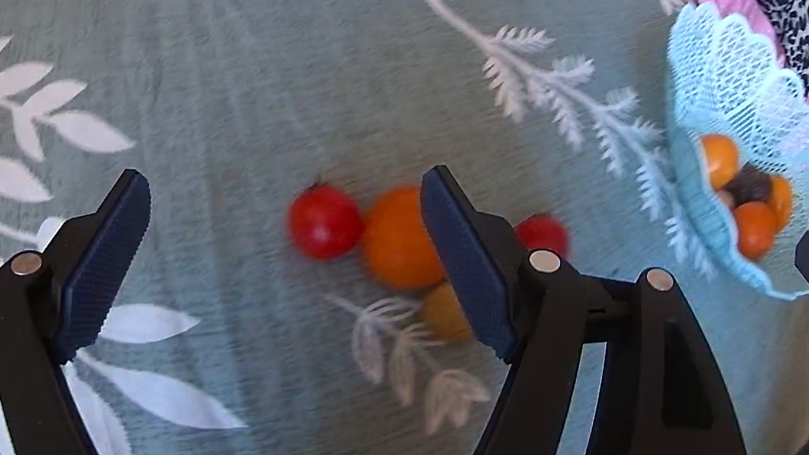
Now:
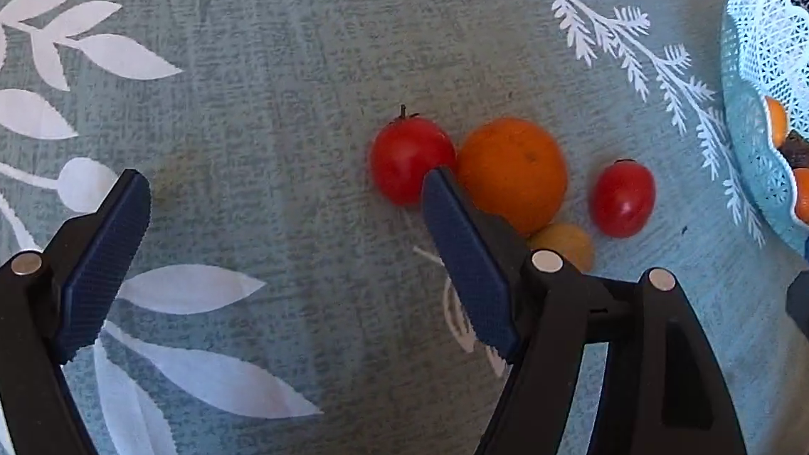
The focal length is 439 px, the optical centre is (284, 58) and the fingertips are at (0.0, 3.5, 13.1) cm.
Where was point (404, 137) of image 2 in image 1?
[317, 202]
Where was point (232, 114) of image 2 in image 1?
[176, 182]
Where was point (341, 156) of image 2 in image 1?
[266, 217]
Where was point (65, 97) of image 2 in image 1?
[42, 165]
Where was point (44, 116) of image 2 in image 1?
[25, 181]
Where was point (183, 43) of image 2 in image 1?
[138, 119]
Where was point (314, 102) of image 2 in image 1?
[246, 170]
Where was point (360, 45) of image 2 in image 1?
[290, 118]
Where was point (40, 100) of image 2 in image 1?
[22, 167]
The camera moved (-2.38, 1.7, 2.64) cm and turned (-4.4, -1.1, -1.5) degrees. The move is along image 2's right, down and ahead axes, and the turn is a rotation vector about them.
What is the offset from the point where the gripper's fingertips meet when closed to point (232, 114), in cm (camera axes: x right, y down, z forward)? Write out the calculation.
Same point in image 1: (176, 182)
Lens distortion: too large to triangulate
Depth by eye ≈ 14.6 cm
Right of the camera = (x − centre x) × depth ÷ focal length = (232 − 284) × 14.6 ÷ 439 = -1.7 cm
Down from the camera = (y − centre y) × depth ÷ focal length = (114 − 58) × 14.6 ÷ 439 = 1.9 cm
From the fingertips = (right, down, depth) − fingertips = (-1.7, 1.9, 14.6) − (0.0, 3.5, 13.1) = (-1.7, -1.6, 1.5) cm
Would closing now pinch that exact spot? no
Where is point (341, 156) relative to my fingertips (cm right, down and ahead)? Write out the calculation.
Same point in image 1: (266, 217)
Lens distortion: small
Corrected for the turn = (266, 217) rotated by (4.4, 1.1, 1.5) degrees = (271, 179)
Parallax in x = 271 − 341 = -70 px
Pixels from centre = 271 − 284 = -13 px
Depth = (focal length × move right − pixels from centre × move ahead) ÷ parallax = (439 × (-2.38) − (-13) × 2.64) ÷ (-70) = (-1044.82 − (-34.32)) ÷ (-70) = -1010.5 ÷ (-70) = 14.4 cm
Right of the camera = (x − centre x) × depth ÷ focal length = (341 − 284) × 14.4 ÷ 439 = 1.9 cm
Down from the camera = (y − centre y) × depth ÷ focal length = (156 − 58) × 14.4 ÷ 439 = 3.2 cm
From the fingertips = (right, down, depth) − fingertips = (1.9, 3.2, 14.4) − (0.0, 3.5, 13.1) = (1.9, -0.3, 1.3) cm
Would closing now pinch that exact spot? maybe
